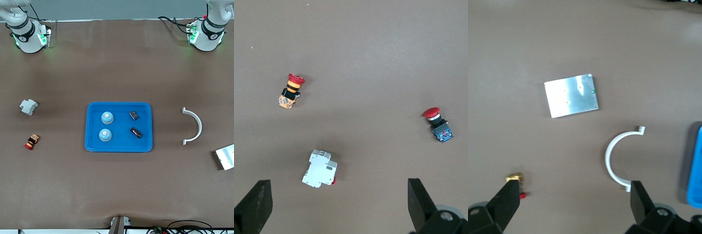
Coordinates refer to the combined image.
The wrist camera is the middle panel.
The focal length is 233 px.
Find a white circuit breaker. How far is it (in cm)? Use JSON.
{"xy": [319, 168], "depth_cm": 53.5}
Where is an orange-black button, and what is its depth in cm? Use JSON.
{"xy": [290, 91], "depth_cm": 52.9}
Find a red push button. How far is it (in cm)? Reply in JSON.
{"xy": [437, 124], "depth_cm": 53.7}
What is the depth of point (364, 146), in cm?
56.7
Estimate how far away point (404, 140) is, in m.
0.565
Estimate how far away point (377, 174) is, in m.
0.573
